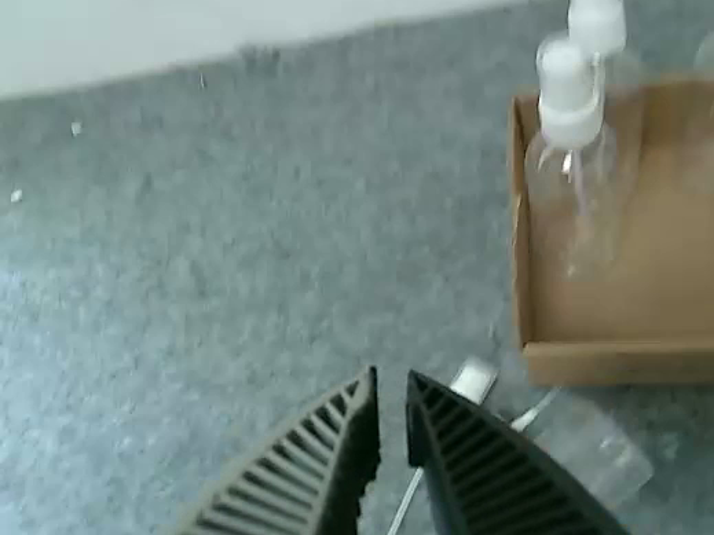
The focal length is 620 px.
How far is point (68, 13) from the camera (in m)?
0.459
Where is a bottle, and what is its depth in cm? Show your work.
Position in the image: (572, 182)
Endpoints: (525, 159), (615, 150)
Size in pixels = √((615 − 525)² + (159 − 150)²) = 90 px
True size ≈ 3.9 cm
Distance from the camera = focal length × true size ÷ size in pixels = 620 × 3.9 ÷ 90 = 26.9 cm
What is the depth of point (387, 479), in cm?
31.0
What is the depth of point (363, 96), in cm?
44.2
